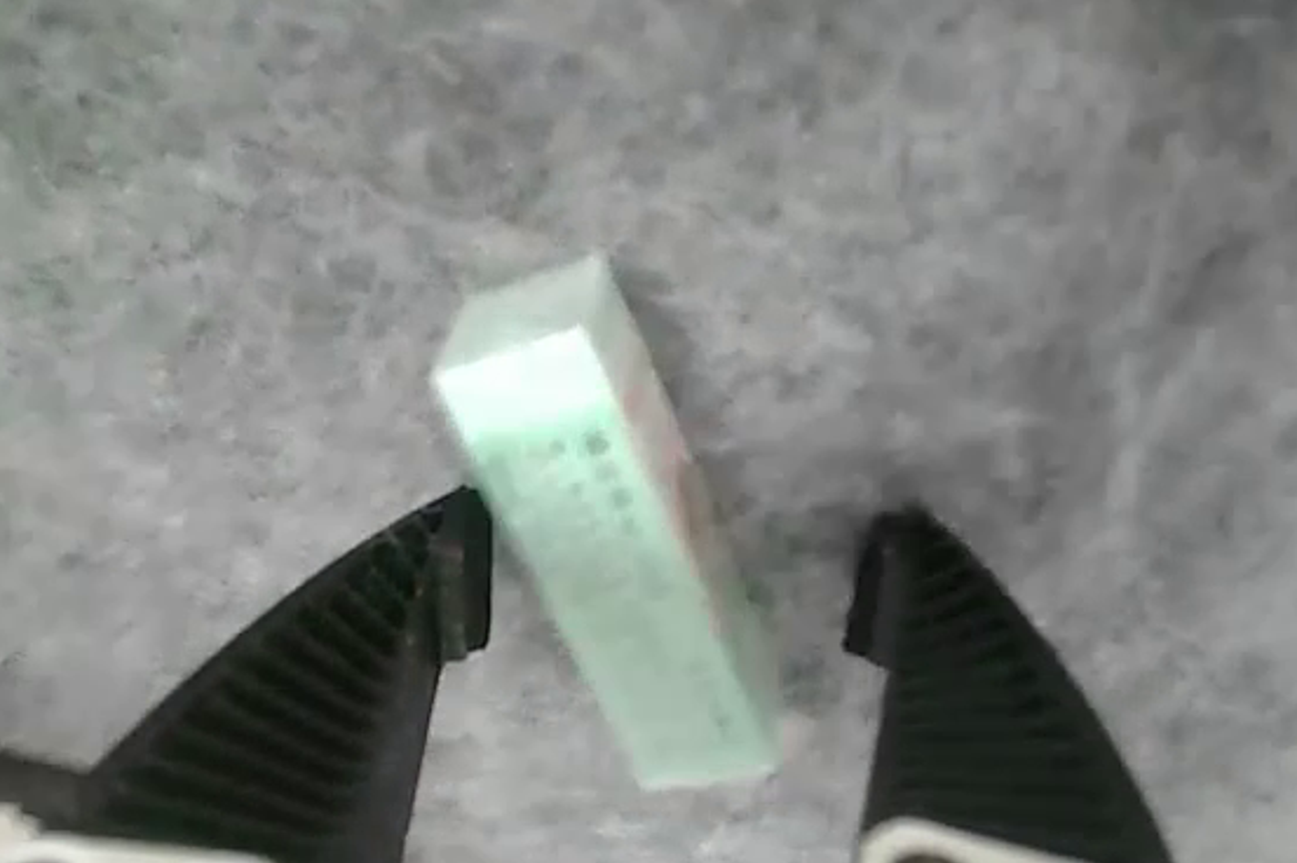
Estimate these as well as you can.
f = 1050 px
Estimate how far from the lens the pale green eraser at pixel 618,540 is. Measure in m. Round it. about 0.11 m
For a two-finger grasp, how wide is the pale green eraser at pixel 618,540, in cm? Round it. about 2 cm
